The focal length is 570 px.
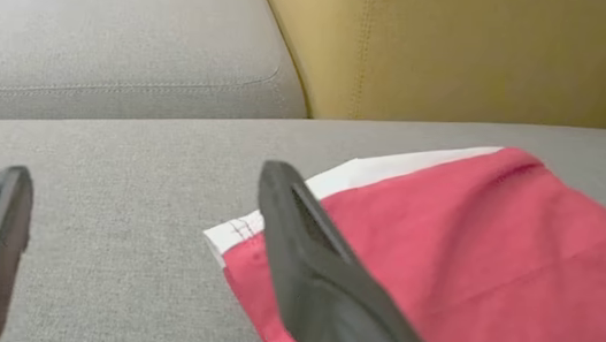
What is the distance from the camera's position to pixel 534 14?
61.1 cm

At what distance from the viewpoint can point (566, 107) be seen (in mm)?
680

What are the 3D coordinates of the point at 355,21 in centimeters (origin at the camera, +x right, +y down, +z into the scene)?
(5.3, -15.7, 62.3)

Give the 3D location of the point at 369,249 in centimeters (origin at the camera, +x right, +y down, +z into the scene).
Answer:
(2.5, 3.1, 24.8)

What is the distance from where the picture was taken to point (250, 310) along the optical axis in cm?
24.2

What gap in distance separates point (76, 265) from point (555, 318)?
0.740 ft

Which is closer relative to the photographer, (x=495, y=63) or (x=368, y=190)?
(x=368, y=190)

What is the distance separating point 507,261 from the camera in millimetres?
253

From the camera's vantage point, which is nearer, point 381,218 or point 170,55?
point 381,218

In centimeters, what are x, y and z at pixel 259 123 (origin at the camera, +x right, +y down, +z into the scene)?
(-3.7, -4.1, 50.1)

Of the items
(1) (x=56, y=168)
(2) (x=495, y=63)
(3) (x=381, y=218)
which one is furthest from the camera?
(2) (x=495, y=63)

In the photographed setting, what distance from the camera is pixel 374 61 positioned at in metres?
0.632

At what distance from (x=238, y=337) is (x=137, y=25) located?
21.76 inches

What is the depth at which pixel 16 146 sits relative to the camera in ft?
1.400

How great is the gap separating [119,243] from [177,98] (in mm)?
348

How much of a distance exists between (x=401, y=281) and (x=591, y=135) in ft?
1.272

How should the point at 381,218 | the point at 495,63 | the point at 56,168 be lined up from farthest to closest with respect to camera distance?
the point at 495,63
the point at 56,168
the point at 381,218

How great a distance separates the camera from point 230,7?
0.838 m

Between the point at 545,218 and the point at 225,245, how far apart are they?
0.133 m

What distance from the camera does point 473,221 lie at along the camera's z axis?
0.263 metres

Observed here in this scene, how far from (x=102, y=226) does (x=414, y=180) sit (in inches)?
7.27

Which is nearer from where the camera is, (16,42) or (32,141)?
(32,141)

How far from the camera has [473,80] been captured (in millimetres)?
642
